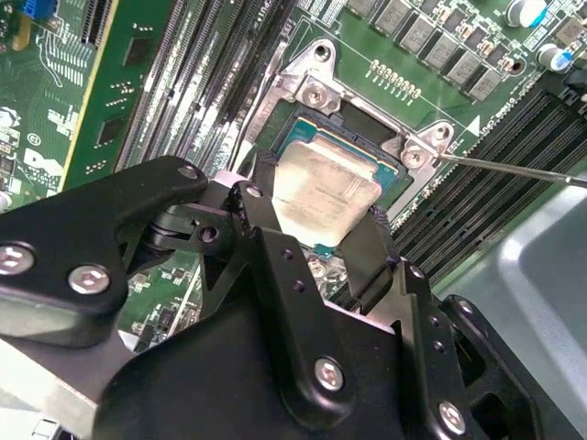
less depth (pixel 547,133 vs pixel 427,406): pixel 427,406
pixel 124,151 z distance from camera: 144 mm
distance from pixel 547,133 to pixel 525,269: 59 mm
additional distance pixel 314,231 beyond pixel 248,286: 65 mm
